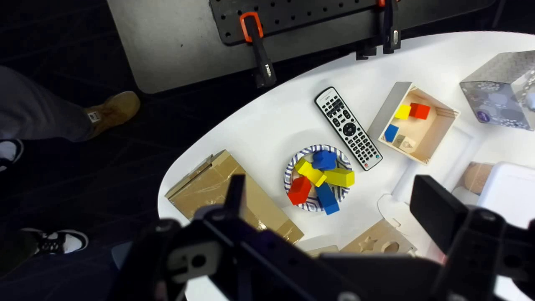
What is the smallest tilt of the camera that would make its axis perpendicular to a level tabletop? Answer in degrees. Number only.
15
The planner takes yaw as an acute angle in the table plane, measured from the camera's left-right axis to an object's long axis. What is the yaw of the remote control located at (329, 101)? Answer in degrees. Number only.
52
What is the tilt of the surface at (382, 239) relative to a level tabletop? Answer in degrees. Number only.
89
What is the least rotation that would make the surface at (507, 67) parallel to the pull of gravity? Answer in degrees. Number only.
0
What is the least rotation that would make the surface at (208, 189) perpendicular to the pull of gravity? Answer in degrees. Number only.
10
